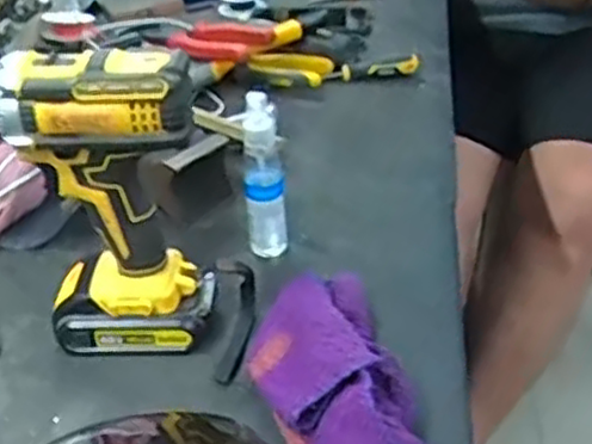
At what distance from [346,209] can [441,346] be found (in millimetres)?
175

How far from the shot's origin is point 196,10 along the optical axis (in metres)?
1.175

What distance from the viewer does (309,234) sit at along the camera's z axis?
0.688 m

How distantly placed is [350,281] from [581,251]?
781 millimetres

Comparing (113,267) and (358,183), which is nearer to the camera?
(113,267)

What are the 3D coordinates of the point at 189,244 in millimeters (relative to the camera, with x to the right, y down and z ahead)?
(-96, 20, 744)

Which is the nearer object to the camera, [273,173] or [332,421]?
[332,421]

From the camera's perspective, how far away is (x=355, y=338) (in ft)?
1.687

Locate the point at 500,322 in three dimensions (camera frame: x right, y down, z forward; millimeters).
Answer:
(312, 156, 1309)

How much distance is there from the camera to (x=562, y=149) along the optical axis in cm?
118.2

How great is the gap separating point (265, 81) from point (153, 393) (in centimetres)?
46.0

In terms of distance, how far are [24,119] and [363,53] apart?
560mm

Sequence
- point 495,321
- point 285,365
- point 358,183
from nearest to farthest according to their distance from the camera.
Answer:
point 285,365, point 358,183, point 495,321

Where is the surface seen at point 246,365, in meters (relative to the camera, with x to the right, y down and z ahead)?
(-0.032, 0.094, 0.541)

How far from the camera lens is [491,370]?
1.348 meters

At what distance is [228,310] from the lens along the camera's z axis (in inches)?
24.06

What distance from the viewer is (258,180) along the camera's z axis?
2.091ft

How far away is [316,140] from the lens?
0.819 m

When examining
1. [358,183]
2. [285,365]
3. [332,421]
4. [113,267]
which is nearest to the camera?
[332,421]

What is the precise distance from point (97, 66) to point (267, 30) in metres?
0.431

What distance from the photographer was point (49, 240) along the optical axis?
694 millimetres

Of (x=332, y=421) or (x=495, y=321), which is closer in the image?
(x=332, y=421)

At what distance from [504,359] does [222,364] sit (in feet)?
2.892
